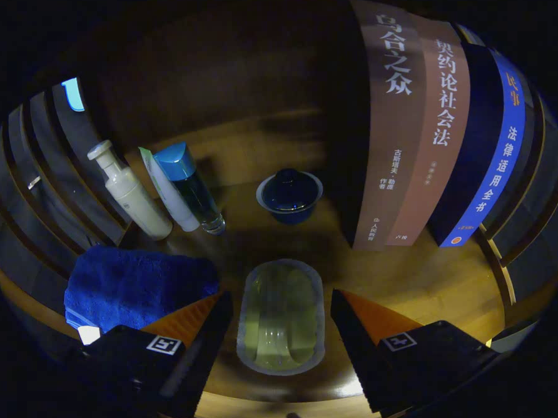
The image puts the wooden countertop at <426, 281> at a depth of one hundred sixty millimetres.
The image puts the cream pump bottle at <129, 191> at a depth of two hundred nine millimetres.
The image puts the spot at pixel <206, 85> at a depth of two hundred twelve millimetres.
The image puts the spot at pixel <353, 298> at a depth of one hundred seventeen millimetres.
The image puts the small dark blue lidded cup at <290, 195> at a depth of two hundred twenty-one millimetres.
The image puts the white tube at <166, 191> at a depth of two hundred twenty-two millimetres.
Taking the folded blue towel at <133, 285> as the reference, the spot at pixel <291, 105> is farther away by ninety-six millimetres.
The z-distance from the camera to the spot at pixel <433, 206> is one hundred forty-three millimetres.
